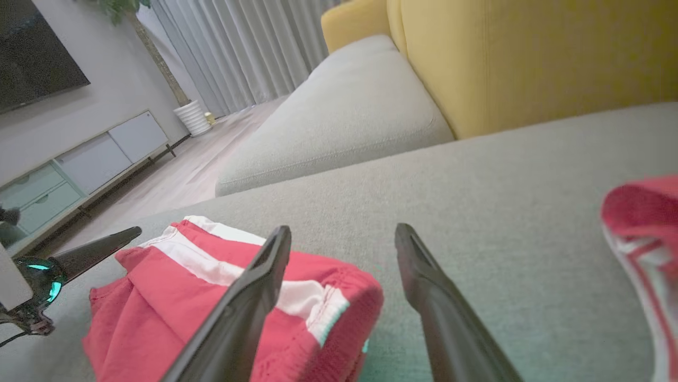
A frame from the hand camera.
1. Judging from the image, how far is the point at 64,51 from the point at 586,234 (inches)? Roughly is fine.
Around 136 inches
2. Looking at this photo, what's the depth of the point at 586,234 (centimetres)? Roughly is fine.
Around 16 centimetres
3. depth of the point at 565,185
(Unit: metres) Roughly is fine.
Around 0.20 metres
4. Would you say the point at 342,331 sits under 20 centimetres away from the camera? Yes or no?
Yes
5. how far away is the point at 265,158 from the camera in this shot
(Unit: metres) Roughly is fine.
Around 0.59 metres
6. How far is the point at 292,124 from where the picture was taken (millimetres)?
Around 661 millimetres
